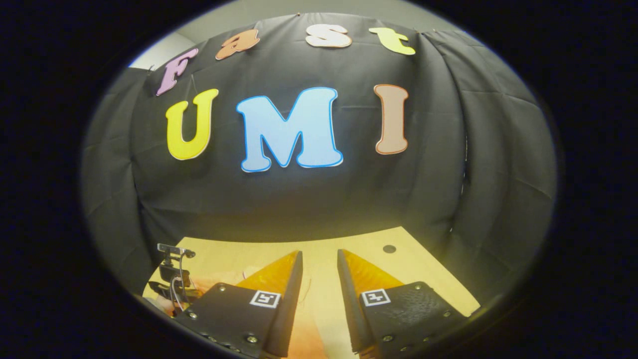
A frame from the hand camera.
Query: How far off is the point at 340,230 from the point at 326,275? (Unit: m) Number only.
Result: 0.238
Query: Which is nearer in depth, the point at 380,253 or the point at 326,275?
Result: point at 326,275
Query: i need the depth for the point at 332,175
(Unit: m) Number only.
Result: 0.567
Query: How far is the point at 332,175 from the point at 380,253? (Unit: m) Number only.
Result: 0.387
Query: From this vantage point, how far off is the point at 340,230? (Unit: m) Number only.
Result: 0.640
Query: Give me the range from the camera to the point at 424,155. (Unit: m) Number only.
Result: 0.562
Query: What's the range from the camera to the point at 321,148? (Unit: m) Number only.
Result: 0.528
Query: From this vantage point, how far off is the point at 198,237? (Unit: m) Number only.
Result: 0.584
